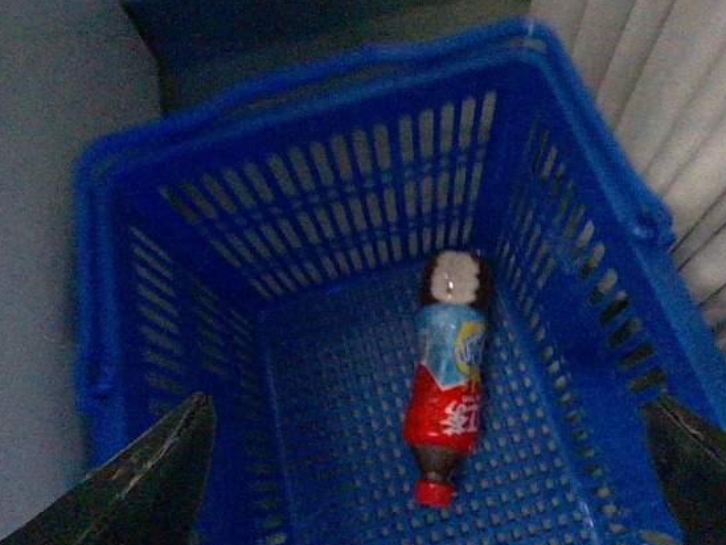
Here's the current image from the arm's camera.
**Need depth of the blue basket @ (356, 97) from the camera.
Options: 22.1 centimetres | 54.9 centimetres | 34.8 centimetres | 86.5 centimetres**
34.8 centimetres

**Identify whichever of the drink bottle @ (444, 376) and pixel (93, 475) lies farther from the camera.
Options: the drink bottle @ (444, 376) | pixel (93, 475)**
the drink bottle @ (444, 376)

